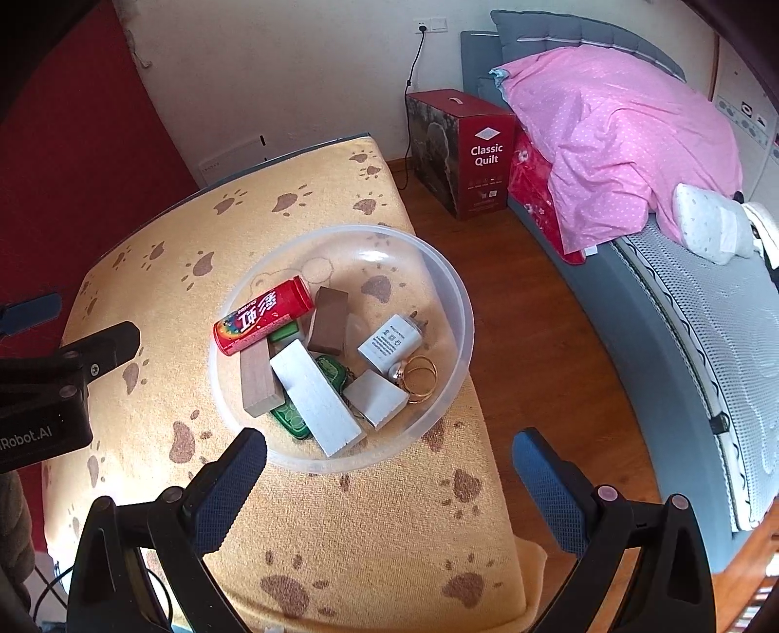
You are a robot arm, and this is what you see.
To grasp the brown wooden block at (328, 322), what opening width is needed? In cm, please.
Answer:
2.9
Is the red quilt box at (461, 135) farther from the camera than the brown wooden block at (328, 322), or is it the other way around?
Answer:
red quilt box
